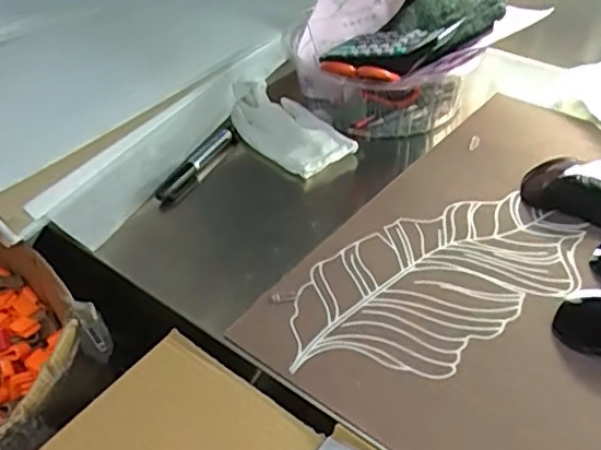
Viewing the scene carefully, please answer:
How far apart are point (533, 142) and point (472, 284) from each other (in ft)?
0.82

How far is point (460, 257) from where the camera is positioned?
0.57 meters

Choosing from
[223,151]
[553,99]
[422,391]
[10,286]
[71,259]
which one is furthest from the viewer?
[553,99]

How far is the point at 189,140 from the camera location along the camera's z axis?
0.68 meters

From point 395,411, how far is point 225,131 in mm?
395

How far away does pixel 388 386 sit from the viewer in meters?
0.47

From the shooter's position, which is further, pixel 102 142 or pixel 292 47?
pixel 292 47

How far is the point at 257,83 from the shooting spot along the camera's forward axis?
0.77 meters

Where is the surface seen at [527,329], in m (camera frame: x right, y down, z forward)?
(0.182, 0.084, 0.503)

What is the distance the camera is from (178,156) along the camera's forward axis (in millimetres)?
679

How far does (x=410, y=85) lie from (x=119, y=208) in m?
0.34

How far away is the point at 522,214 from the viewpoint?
614 millimetres

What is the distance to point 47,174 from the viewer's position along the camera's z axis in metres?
0.61

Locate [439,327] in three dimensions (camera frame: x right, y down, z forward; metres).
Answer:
(0.114, 0.083, 0.511)

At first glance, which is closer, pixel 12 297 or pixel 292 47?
pixel 12 297

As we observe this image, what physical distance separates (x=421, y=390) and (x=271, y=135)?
1.153ft

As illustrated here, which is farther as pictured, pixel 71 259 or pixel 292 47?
pixel 292 47

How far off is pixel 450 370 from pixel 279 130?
0.35 m

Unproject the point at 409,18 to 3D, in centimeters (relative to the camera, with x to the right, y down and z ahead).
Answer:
(14.5, -27.7, 83.6)

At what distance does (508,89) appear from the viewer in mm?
898

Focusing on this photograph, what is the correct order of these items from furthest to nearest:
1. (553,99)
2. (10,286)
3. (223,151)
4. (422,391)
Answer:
(553,99), (223,151), (10,286), (422,391)

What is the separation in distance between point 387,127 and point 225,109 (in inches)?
7.52

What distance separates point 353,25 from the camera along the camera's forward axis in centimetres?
85.4
